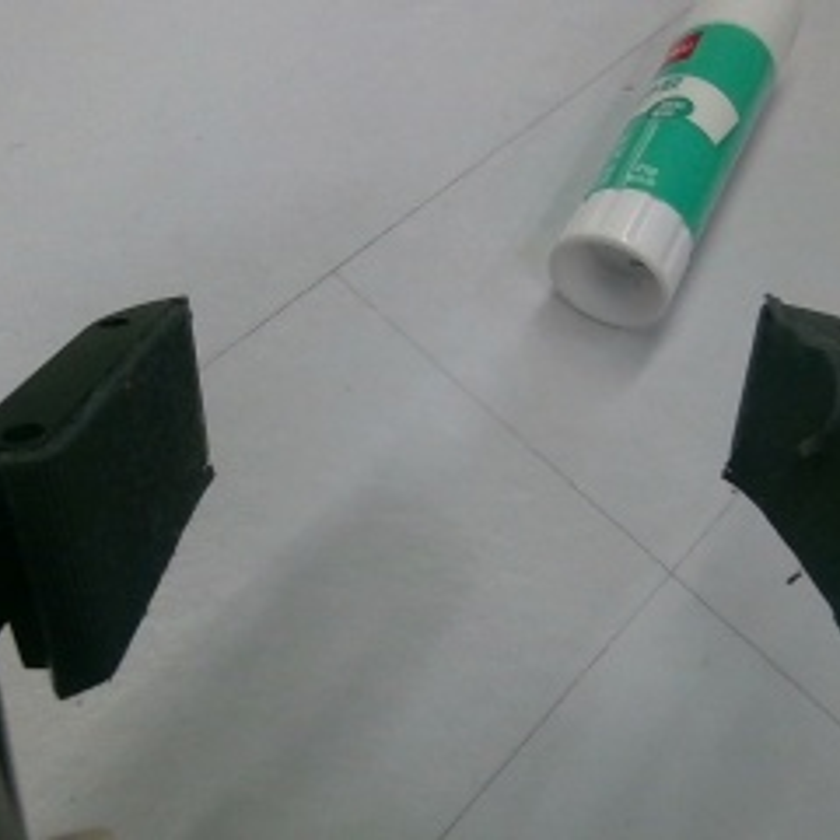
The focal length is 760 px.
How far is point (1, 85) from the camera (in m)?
0.188
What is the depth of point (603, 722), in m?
0.128
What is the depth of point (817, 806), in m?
0.123
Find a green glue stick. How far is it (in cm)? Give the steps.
Pixel: (617, 260)
Edge pixels: (627, 125), (727, 175)
Size in the image = √((727 − 627)² + (175 − 125)²) = 112 px
Actual size ≈ 2.3 cm
Distance from the camera = focal length × actual size / size in the image = 760 × 2.3 / 112 = 15.6 cm
